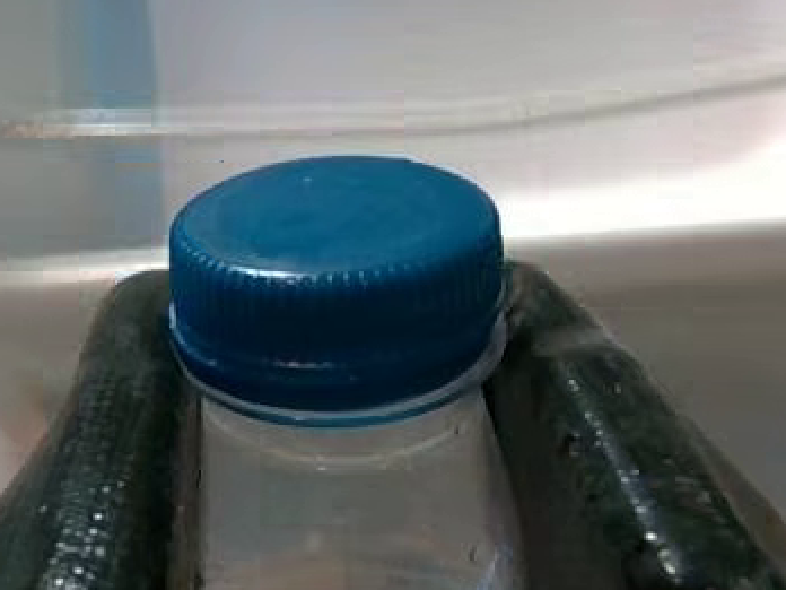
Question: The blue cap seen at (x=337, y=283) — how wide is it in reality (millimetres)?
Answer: Around 28 millimetres.

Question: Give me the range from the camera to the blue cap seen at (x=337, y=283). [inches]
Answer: Around 2.7 inches.

